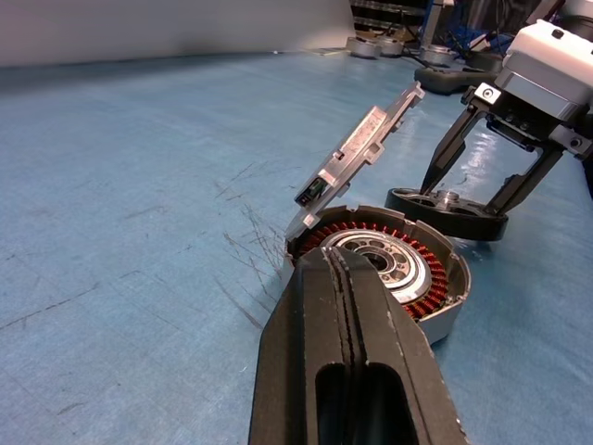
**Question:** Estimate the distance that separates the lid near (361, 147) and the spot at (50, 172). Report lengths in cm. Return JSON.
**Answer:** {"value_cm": 24.9}

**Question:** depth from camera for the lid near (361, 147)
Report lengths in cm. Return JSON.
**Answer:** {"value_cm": 14.9}

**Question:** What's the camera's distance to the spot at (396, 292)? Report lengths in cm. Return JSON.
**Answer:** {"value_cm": 17.2}

